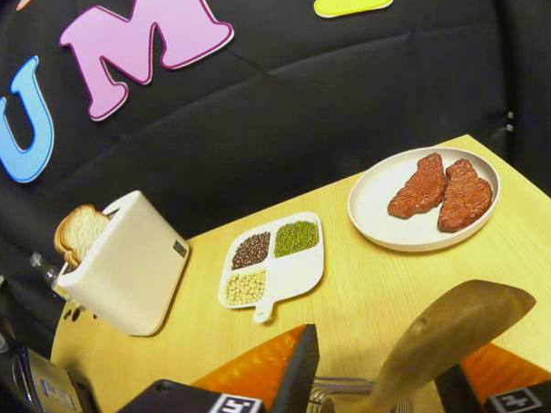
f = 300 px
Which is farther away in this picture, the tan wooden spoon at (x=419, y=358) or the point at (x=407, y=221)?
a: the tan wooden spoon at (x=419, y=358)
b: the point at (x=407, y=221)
b: the point at (x=407, y=221)
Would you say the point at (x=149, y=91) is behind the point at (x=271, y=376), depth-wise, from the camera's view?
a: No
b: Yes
b: Yes
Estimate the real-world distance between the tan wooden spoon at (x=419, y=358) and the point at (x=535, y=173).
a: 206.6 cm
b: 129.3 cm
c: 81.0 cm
c: 81.0 cm
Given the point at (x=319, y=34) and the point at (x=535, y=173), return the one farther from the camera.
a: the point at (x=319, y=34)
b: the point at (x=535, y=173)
b: the point at (x=535, y=173)
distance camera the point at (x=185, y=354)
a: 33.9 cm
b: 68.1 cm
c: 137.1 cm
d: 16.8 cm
a: 33.9 cm
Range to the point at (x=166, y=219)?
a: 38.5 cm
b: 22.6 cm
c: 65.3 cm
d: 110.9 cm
c: 65.3 cm
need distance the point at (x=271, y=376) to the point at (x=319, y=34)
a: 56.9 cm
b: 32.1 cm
a: 56.9 cm
